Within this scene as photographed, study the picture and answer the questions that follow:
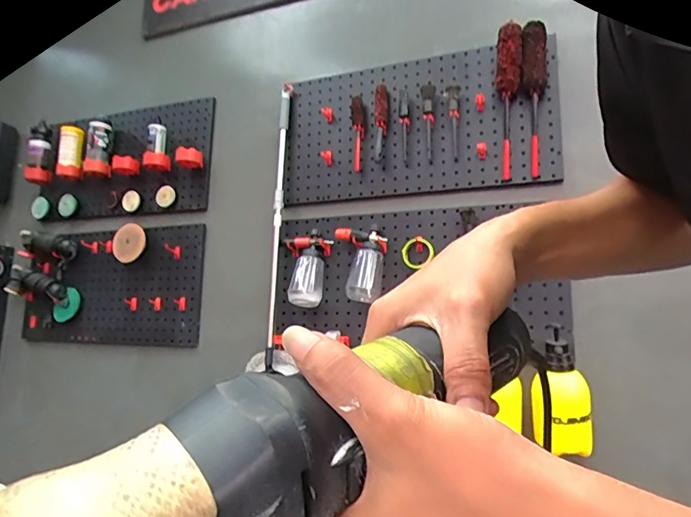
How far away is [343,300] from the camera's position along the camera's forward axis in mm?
1430

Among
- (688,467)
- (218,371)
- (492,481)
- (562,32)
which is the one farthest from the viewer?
(218,371)

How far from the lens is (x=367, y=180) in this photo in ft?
4.712

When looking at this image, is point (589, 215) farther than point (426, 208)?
No

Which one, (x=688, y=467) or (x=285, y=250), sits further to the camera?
(x=285, y=250)

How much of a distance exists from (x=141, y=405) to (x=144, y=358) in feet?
0.485

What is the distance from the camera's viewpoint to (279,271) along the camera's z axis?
1.478 meters

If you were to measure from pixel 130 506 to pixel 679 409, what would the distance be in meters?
1.336

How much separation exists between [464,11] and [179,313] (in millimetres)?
1329

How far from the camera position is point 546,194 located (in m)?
1.257

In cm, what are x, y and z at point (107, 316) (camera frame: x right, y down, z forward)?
(-86.8, 21.0, 169.1)

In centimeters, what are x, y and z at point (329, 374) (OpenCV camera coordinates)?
(-0.7, 5.1, 20.7)

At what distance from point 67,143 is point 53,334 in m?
0.709

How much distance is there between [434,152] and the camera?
4.495ft

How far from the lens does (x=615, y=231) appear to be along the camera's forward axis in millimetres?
352

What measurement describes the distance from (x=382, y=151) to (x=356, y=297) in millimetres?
455

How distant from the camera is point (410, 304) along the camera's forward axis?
292 millimetres

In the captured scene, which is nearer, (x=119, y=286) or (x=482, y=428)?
(x=482, y=428)

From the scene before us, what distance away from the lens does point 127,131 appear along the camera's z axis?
1.736m

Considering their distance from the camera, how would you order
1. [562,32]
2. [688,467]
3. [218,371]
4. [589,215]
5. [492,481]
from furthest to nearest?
[218,371] → [562,32] → [688,467] → [589,215] → [492,481]

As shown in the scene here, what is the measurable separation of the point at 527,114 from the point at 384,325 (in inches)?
46.82

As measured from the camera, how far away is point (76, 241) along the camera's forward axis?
180.5 cm

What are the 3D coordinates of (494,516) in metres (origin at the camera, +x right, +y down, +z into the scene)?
(0.056, 0.098, 0.176)
